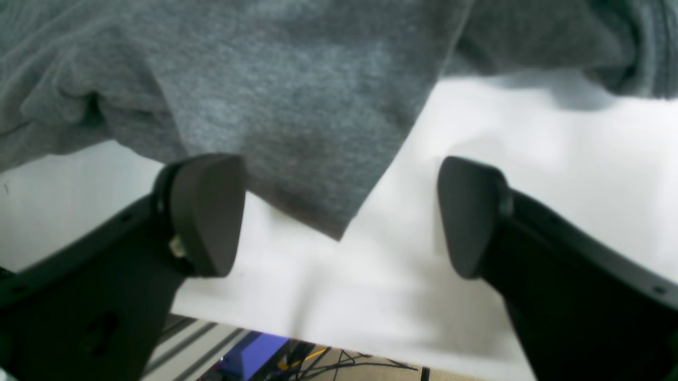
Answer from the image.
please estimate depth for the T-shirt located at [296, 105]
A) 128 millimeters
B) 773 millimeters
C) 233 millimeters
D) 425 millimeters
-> A
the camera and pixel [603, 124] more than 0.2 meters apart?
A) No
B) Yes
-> A
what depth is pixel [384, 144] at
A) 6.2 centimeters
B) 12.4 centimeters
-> B
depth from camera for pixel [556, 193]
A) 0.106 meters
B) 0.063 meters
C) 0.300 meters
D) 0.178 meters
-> A
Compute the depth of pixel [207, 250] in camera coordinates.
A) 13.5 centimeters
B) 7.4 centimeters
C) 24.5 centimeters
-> B
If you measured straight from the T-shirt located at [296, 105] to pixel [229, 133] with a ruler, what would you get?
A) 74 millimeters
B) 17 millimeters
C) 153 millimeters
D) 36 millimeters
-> D
